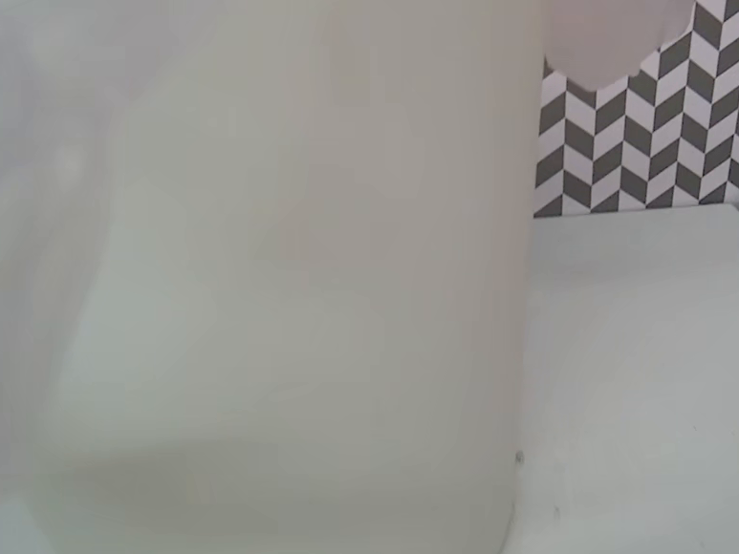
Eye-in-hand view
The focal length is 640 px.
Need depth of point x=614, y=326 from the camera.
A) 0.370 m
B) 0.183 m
A
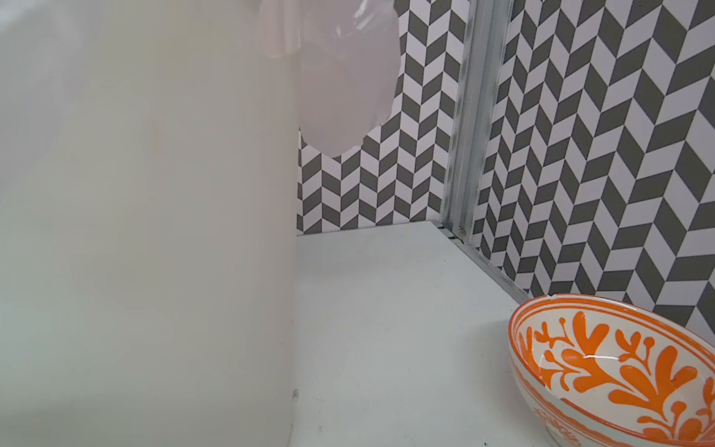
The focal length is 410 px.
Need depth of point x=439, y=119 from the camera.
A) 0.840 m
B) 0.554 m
B
